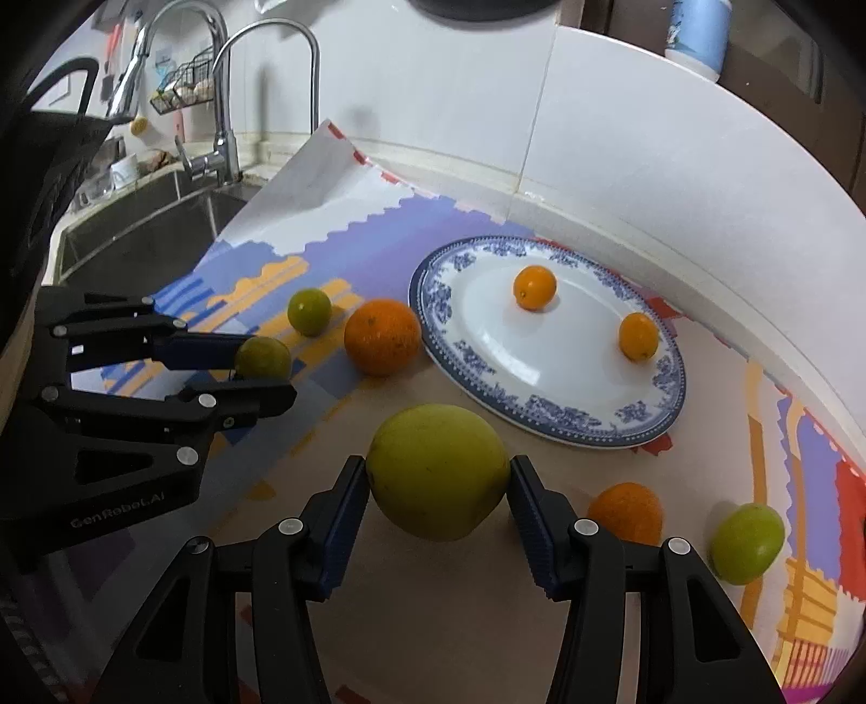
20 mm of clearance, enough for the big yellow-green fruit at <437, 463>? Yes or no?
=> no
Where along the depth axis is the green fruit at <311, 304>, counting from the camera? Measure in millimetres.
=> Maybe 187 mm.
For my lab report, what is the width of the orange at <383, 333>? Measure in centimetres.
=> 4.0 cm, roughly.
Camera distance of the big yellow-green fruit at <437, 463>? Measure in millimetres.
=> About 95 mm.
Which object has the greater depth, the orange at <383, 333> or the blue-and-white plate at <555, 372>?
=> Probably the blue-and-white plate.
